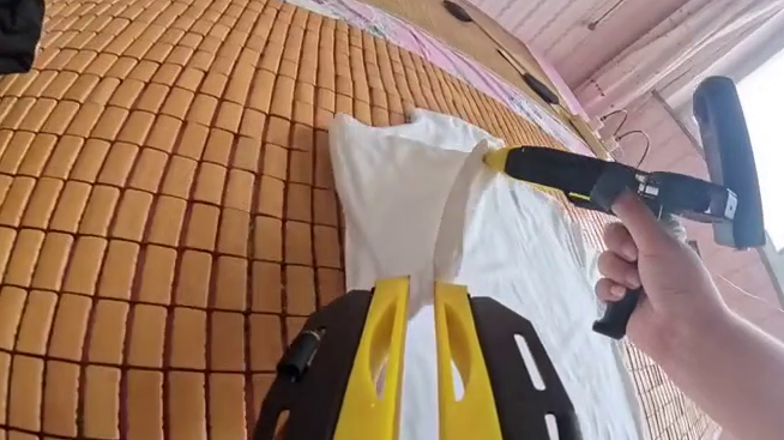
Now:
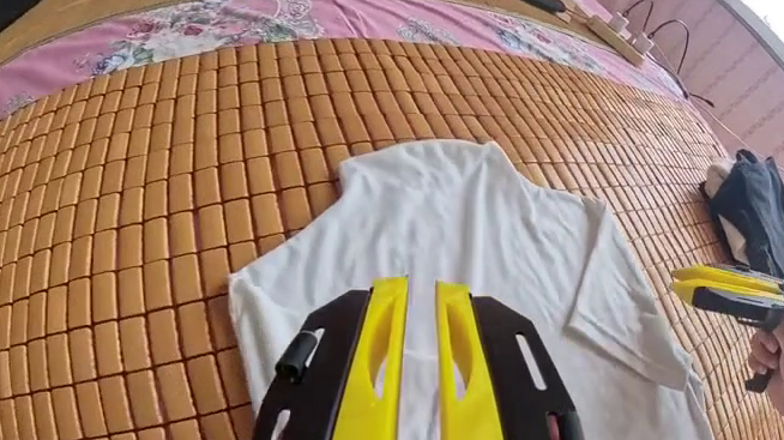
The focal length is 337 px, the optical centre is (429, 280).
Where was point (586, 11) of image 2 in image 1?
[572, 110]
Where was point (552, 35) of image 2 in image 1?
[544, 115]
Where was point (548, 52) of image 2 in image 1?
[539, 122]
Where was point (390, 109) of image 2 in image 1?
[441, 104]
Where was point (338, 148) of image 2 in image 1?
[411, 106]
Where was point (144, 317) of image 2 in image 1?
[268, 119]
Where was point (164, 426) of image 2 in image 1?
[261, 179]
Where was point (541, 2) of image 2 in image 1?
[542, 92]
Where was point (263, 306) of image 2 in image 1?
[359, 149]
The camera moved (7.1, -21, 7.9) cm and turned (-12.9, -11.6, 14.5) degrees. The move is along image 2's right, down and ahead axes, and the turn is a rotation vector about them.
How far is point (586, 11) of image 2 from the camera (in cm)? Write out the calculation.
Match in image 1: (572, 110)
Lens distortion: too large to triangulate
Estimated depth ≈ 81.2 cm
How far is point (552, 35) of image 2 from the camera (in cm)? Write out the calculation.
Match in image 1: (544, 115)
Lens distortion: too large to triangulate
Estimated depth ≈ 60.6 cm
